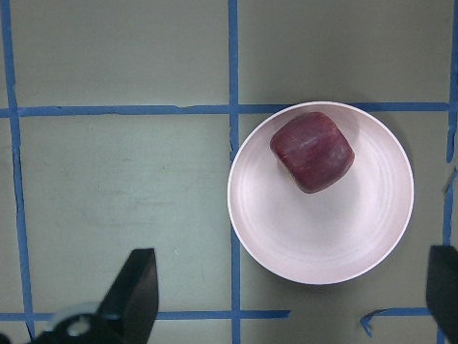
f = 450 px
### distance camera the plate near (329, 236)
I need it in meters. A rough figure will do. Answer in JSON.
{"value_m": 0.51}

### Sideways adjustment for the plate? I need it in meters. A rough figure will do. Answer in JSON. Positive means right.
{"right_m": 0.06}

